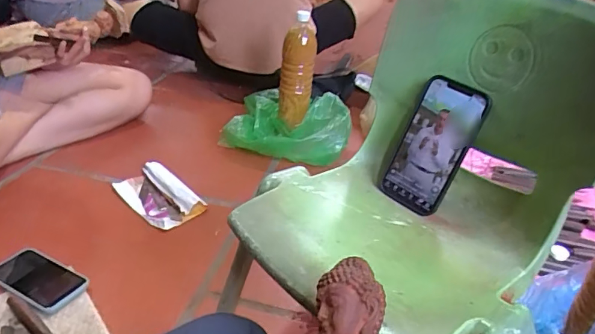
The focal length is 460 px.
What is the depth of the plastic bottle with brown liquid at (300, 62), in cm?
115.1
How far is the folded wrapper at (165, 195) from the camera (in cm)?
95.4
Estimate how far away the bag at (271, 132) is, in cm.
117.4
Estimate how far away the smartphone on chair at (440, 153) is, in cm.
56.5
